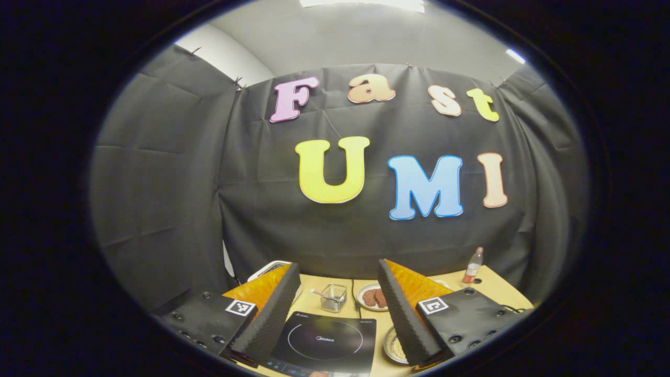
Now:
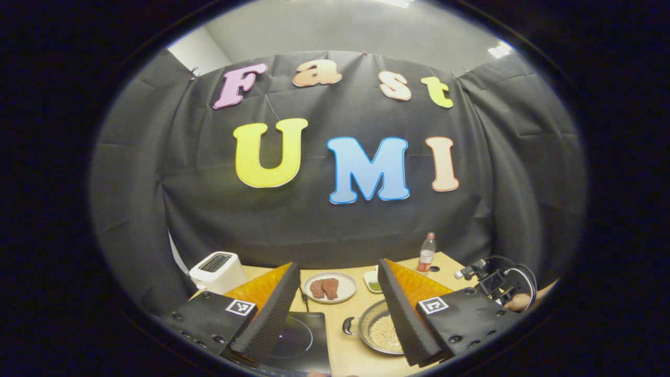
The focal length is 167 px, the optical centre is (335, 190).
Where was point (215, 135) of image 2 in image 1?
[275, 149]
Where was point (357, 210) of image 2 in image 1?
[414, 226]
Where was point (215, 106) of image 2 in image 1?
[272, 119]
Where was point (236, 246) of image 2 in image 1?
[295, 256]
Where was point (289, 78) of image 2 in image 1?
[343, 94]
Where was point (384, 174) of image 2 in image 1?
[441, 192]
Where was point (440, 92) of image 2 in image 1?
[486, 105]
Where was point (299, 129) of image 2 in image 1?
[362, 147]
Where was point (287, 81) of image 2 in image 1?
[342, 97]
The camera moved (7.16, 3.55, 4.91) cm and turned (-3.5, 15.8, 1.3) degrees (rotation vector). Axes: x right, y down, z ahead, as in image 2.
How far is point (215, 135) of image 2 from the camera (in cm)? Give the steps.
Match in image 1: (275, 149)
Lens distortion: too large to triangulate
Depth ≈ 65.6 cm
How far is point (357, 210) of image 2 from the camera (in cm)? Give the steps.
Match in image 1: (414, 226)
Lens distortion: too large to triangulate
Depth ≈ 72.8 cm
